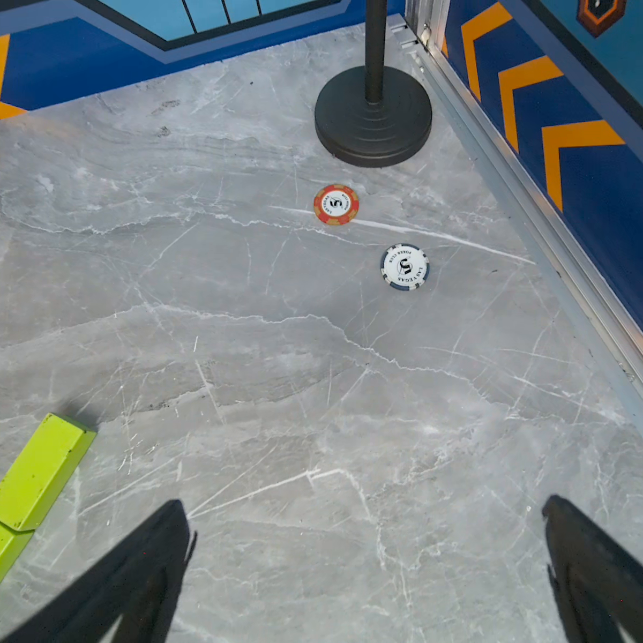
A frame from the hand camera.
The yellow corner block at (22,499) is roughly 3.3 centimeters across.
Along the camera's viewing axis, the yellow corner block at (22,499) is 22.4 centimeters out.
